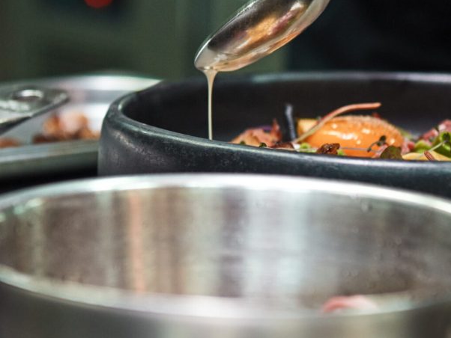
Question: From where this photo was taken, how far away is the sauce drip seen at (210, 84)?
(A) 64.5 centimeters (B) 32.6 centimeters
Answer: A

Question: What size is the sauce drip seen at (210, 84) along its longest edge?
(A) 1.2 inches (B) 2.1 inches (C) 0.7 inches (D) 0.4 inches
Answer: A

